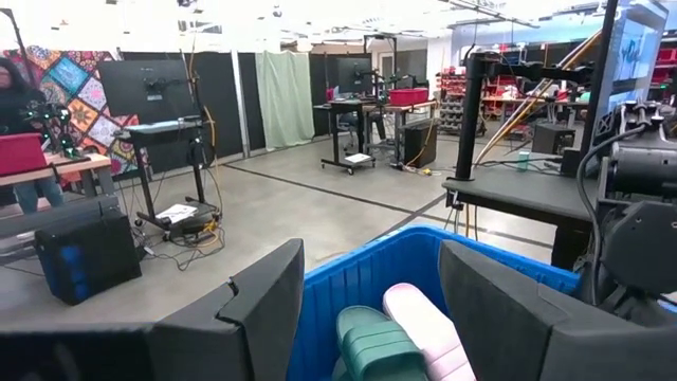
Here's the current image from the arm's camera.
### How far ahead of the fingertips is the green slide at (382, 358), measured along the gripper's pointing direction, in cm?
26.3cm

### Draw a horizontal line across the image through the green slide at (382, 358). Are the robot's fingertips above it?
yes

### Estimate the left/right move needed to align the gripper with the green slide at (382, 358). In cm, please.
right by 4.4cm

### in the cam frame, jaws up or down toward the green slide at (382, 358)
down

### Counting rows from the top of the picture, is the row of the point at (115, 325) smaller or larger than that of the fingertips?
larger

